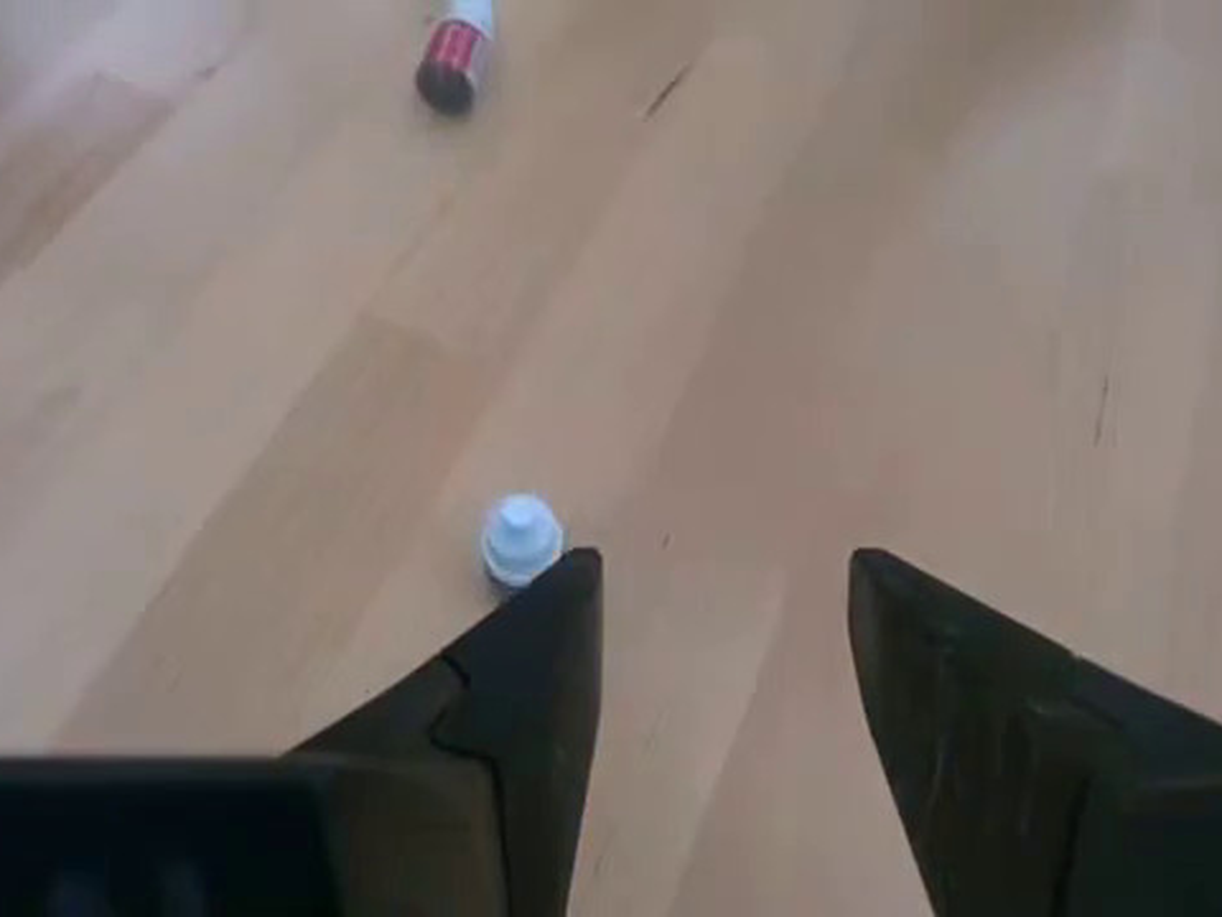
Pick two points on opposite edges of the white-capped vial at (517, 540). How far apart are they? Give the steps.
True size ≈ 1.9 cm
Edge pixels: (484, 562), (554, 516)
Size in pixels = √((554 - 484)² + (562 - 516)²) = 84 px
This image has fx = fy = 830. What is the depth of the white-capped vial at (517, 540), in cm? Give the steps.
Distance from the camera = focal length · true size / size in pixels = 830 · 1.9 / 84 = 18.8 cm
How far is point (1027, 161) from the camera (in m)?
0.287
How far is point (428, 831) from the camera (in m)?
0.053
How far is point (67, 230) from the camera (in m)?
0.243
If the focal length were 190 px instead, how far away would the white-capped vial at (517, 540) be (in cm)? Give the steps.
Distance from the camera = focal length · true size / size in pixels = 190 · 1.9 / 84 = 4.3 cm
